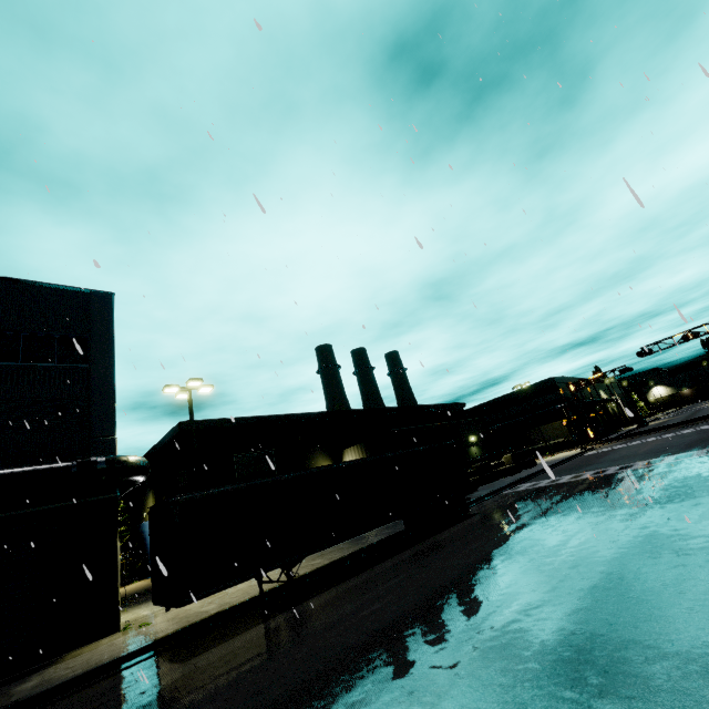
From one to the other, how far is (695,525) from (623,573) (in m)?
3.30

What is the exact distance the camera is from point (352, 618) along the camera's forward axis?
8.80 metres

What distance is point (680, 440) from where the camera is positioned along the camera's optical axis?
2728 centimetres

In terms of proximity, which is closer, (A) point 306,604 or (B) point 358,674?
(B) point 358,674

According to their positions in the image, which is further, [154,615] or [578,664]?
[154,615]

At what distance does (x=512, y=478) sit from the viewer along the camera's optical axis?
103ft

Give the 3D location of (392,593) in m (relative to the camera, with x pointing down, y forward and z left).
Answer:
(6.68, 9.91, -1.07)

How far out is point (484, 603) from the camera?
7.58 metres

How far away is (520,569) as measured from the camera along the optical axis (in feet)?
29.5

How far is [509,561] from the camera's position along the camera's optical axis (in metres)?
9.91

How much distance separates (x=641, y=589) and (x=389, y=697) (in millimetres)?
4812

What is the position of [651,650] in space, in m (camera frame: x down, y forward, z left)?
(3.90, 4.67, -3.92)

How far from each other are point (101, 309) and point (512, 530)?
2102 centimetres

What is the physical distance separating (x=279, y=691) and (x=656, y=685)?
568 centimetres

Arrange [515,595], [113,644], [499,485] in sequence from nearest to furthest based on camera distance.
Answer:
[515,595], [113,644], [499,485]

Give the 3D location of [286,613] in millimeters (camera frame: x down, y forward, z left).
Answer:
(7878, 10797, 2075)

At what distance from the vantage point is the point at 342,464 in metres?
14.8

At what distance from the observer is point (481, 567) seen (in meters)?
10.0

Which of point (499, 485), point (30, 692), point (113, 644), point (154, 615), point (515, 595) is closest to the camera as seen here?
point (515, 595)

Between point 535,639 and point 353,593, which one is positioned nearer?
point 535,639

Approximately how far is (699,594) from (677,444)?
86.2 feet

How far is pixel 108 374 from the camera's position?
16.6 m

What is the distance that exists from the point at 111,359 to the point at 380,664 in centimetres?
1699
